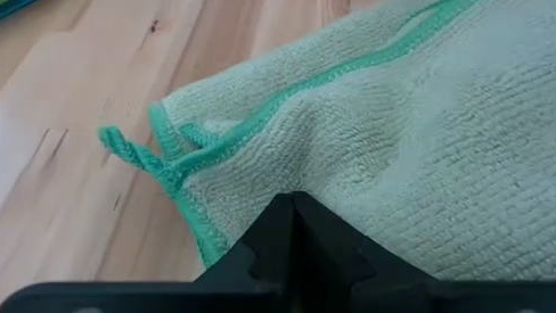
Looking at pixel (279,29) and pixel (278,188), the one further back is pixel (279,29).
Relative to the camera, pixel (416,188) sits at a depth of 0.11 m.
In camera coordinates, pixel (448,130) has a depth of 0.12 m.
